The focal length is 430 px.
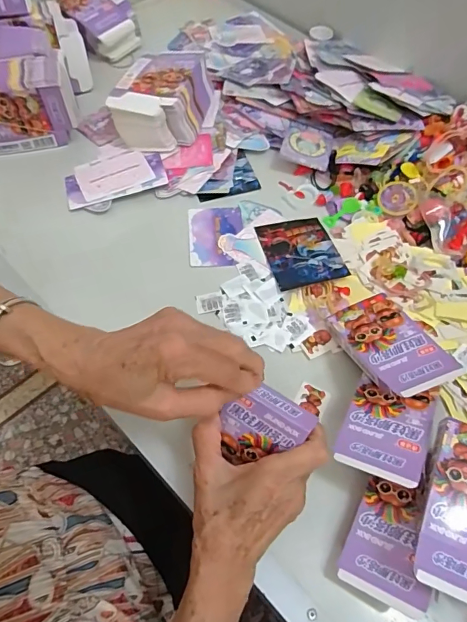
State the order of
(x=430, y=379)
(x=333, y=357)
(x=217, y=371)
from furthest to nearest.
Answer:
(x=333, y=357), (x=430, y=379), (x=217, y=371)

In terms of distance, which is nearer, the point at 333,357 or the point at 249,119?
the point at 333,357

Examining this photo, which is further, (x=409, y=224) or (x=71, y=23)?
(x=71, y=23)

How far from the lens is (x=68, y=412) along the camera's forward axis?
1.023m

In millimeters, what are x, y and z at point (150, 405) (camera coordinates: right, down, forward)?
(-54, 63, 273)

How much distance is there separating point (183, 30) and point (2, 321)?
64.0 centimetres

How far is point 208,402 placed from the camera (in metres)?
0.287

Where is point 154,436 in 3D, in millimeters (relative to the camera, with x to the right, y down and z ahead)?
(-72, 115, 375)

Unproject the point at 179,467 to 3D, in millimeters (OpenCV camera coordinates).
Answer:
(-48, 140, 365)

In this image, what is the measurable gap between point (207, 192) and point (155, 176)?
6.5cm

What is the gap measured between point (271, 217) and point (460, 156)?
9.32 inches

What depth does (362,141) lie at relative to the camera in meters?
0.570

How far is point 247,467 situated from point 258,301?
197 mm

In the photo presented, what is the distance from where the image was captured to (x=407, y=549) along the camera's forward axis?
0.305 metres

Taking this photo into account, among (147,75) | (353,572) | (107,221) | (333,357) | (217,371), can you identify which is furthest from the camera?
(147,75)

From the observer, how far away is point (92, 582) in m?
0.317

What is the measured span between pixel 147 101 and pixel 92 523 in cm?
47.2

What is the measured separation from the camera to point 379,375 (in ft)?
1.188

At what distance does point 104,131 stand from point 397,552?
59.1cm

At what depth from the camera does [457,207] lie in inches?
19.65

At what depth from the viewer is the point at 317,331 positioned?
43.7 cm

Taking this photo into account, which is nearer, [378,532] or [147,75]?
[378,532]

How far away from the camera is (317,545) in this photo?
1.082 feet
